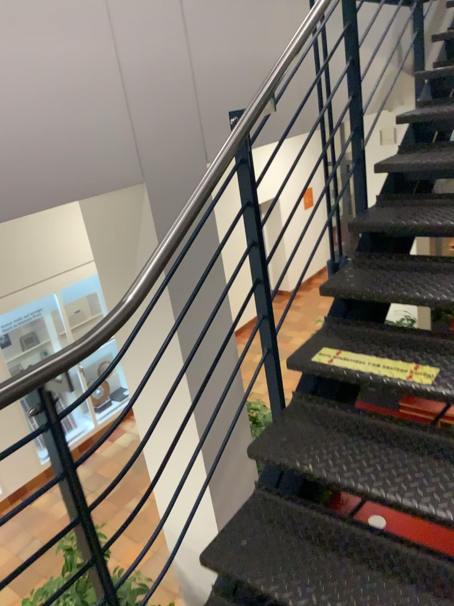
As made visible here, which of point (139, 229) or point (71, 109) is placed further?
point (139, 229)

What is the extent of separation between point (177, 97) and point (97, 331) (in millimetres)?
1966

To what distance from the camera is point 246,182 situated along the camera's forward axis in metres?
1.56

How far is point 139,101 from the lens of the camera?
243 centimetres

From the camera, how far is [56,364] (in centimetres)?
97

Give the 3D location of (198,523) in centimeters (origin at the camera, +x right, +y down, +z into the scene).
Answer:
(-19, 161, 360)

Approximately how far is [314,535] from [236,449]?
6.58 ft

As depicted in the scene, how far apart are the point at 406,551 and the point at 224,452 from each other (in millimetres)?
2125

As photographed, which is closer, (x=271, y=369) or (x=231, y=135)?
(x=231, y=135)

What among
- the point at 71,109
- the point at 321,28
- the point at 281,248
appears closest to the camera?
the point at 281,248

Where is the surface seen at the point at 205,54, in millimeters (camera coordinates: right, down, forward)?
(-111, -1325, 2777)

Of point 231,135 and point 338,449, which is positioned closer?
point 231,135

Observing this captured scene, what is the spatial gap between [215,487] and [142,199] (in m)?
1.93

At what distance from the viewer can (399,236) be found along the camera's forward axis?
204 centimetres

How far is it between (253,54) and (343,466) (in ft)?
8.49

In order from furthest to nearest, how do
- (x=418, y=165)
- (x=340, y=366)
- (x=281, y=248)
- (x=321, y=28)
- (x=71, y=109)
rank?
(x=418, y=165)
(x=71, y=109)
(x=321, y=28)
(x=281, y=248)
(x=340, y=366)

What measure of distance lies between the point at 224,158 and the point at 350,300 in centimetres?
91

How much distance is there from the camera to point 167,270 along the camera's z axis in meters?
1.28

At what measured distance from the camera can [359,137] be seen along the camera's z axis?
2164mm

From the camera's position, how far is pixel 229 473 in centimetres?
340

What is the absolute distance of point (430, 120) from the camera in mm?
2438

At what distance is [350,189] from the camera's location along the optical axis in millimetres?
2201

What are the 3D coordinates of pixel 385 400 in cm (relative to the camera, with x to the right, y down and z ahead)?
(51, 33, 163)
